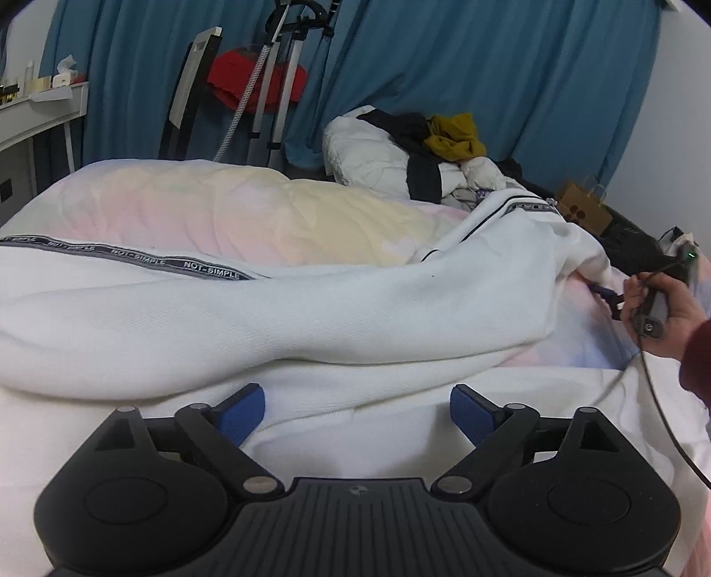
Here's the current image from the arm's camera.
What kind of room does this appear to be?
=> A bedroom
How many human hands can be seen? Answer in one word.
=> One
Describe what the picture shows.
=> A black two-fingered gripper is in front of a white garment with black lettered trim spread on a pastel bed, with a person's hand holding a dark device at the right and blue curtains behind.
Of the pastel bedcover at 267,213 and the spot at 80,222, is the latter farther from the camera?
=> no
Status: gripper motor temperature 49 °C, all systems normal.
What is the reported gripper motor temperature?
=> The gripper motor temperature is 49 °C.
